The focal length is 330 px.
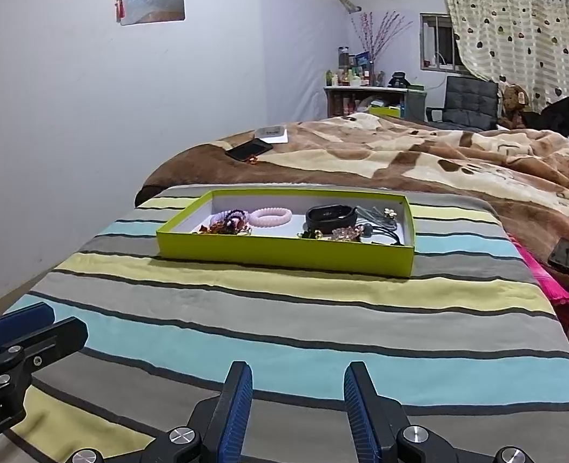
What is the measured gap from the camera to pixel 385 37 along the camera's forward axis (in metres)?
2.534

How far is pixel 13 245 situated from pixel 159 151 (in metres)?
0.910

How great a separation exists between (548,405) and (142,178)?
5.971ft

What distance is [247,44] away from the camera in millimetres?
1948

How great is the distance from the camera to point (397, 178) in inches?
31.40

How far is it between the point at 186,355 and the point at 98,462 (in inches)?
7.05

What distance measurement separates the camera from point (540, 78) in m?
1.778

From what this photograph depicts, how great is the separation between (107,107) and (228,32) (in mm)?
906

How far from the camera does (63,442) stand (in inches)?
5.90

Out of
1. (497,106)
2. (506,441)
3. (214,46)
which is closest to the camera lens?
(506,441)

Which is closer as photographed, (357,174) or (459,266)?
(459,266)

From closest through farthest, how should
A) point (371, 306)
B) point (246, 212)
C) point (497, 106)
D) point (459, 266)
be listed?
point (371, 306)
point (459, 266)
point (246, 212)
point (497, 106)

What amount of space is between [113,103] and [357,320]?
5.412ft

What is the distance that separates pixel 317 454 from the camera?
0.148 meters

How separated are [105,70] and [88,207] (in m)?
0.695

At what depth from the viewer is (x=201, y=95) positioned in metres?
1.811

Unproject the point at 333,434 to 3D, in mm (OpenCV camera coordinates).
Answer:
(27, 113, 161)

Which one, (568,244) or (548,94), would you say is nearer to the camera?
(568,244)

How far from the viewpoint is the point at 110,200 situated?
5.056 feet

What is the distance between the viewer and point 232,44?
6.106 ft

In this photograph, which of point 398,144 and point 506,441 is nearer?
point 506,441

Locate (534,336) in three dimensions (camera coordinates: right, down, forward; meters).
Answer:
(0.206, 0.077, 0.206)

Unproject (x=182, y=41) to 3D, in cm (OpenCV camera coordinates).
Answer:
(-56.9, -109.6, 160.8)
